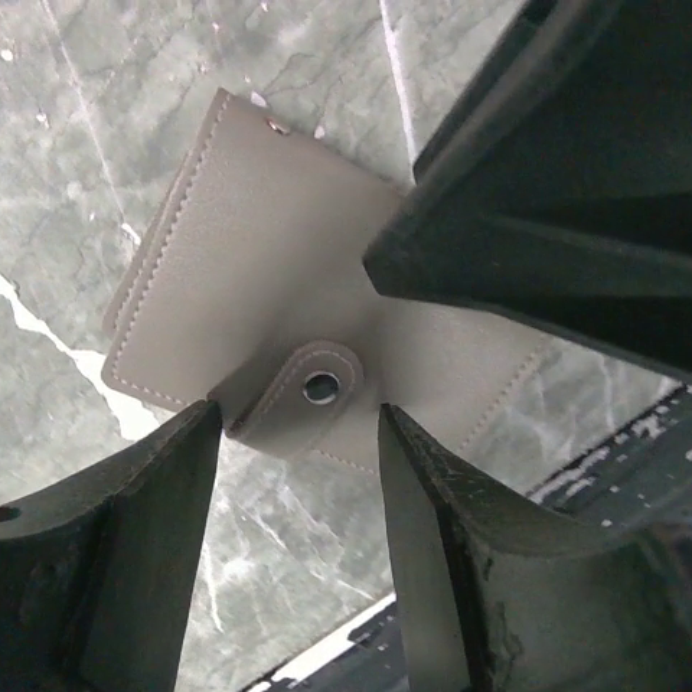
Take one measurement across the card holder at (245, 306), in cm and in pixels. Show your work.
Real size ≈ 7.7 cm
Edge pixels: (264, 450), (396, 190)
Size in the image = √((396 - 264)² + (450 - 190)²) = 292 px
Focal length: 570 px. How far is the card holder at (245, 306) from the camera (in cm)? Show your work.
Depth = focal length × real size / size in the image = 570 × 7.7 / 292 = 15.0 cm
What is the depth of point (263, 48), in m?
0.14
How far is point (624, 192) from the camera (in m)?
0.08
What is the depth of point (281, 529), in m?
0.20
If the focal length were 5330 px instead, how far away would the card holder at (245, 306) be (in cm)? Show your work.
Depth = focal length × real size / size in the image = 5330 × 7.7 / 292 = 140.6 cm
